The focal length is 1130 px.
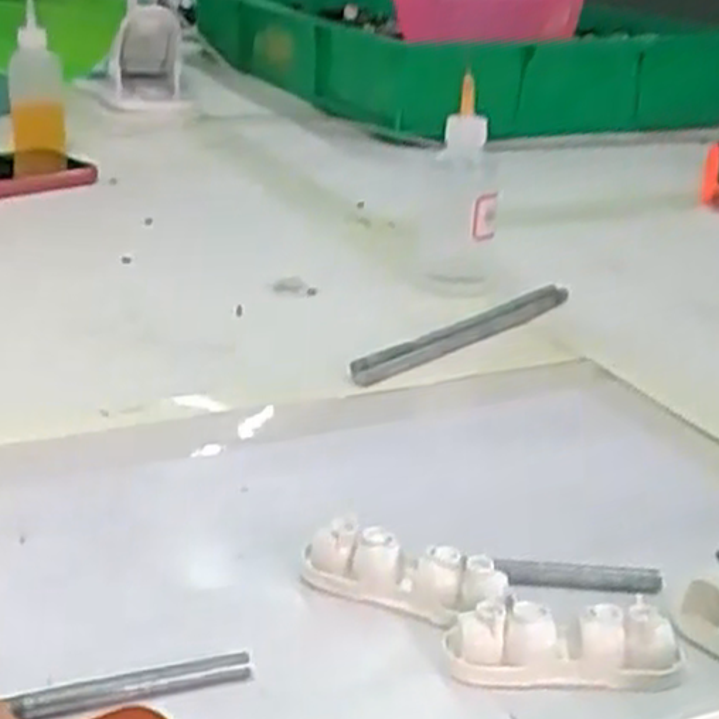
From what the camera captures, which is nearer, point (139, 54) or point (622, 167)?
point (622, 167)

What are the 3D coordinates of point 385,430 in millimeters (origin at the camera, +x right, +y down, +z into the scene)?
(10, 27, 432)

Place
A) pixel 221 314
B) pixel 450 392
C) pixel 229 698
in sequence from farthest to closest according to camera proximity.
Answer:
pixel 221 314 > pixel 450 392 > pixel 229 698

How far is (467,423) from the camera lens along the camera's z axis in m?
0.44

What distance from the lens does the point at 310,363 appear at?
486mm

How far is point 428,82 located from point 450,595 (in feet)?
2.44

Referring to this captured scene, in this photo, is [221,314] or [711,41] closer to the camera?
[221,314]

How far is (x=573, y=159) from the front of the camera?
35.82 inches

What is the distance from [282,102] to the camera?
1.05 m

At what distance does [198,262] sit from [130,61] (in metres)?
0.58

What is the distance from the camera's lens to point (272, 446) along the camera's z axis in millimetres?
409

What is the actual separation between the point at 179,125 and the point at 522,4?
33.8cm

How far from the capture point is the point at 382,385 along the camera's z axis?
1.535 feet

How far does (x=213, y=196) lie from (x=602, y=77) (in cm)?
40.5

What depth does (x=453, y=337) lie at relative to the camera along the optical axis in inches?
20.28

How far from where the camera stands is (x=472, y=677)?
11.59 inches

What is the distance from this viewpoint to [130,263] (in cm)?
60.1

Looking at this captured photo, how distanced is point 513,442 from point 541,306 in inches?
5.70

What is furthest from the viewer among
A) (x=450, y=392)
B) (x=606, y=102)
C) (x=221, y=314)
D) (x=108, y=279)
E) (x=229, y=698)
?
(x=606, y=102)

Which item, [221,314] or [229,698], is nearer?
[229,698]

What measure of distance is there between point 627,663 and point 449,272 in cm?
32.8

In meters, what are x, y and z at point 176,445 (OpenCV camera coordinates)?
(-0.067, 0.031, 0.408)

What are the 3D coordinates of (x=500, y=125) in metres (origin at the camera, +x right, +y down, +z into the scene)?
(0.125, -0.208, 0.998)
